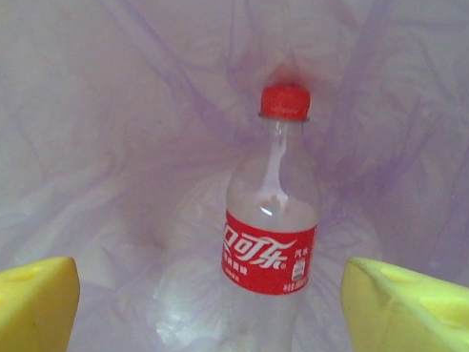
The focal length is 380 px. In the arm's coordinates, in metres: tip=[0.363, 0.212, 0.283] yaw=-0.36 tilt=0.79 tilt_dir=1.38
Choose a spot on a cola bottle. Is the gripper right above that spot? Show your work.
Cola bottle: at (272, 242)
Going straight down, the gripper lands at: (249, 267)
Gap right in the image ≈ 0.016 m
Gap up in the image ≈ 0.015 m
Image right, in the arm's axes = (cos(yaw), sin(yaw)) = (cos(-0.36), sin(-0.36)) = (0.936, -0.352)
Image up, in the arm's axes = (-sin(yaw), cos(yaw)) = (0.352, 0.936)
Move = gap right × image right + gap up × image up = 0.016 × (0.936, -0.352) + 0.015 × (0.352, 0.936) = (0.020, 0.008) m
New position = tip + move = (0.363, 0.212) + (0.020, 0.008) = (0.383, 0.220) m
Length of the move = √(0.020² + 0.008²) = 0.022 m
Lined up (within 0.02 m)? 0.022 ≥ 0.02, so no
